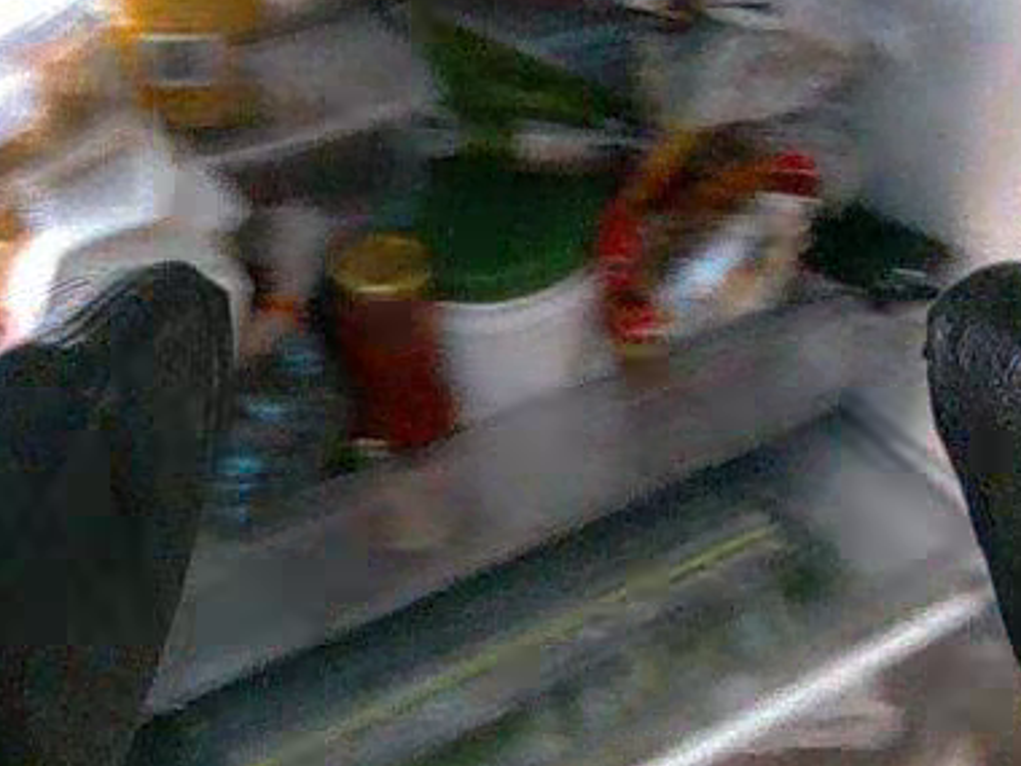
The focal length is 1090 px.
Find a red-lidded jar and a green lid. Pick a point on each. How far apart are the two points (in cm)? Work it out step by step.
Red-lidded jar: pixel (388, 334), depth ≈ 45.5 cm
Green lid: pixel (514, 275), depth ≈ 47.5 cm
Difference in the image plane ≈ 5.8 cm
Depth difference = 47.5 − 45.5 = 2.0 cm
Distance = √(difference in the image plane² + depth difference²) = √(5.8² + 2.0²) = 6.1 cm
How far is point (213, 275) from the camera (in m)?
0.393
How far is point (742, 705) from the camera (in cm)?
49.5
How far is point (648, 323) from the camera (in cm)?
48.6
